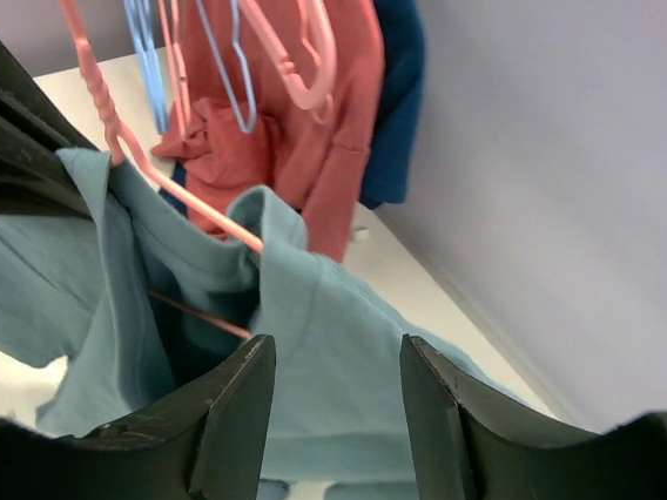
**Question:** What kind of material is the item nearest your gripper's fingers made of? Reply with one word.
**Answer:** Fabric

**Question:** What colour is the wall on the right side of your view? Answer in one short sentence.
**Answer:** The wall is light grey.

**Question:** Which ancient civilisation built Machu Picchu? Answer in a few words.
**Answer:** The Inca civilisation

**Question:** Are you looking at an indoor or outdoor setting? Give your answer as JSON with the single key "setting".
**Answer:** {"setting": "indoor"}

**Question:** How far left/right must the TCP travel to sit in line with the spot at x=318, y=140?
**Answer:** Left by 2.0 cm.

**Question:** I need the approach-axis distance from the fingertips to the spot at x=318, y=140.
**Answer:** 33.1 cm.

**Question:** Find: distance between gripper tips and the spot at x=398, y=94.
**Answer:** 31.8 cm.

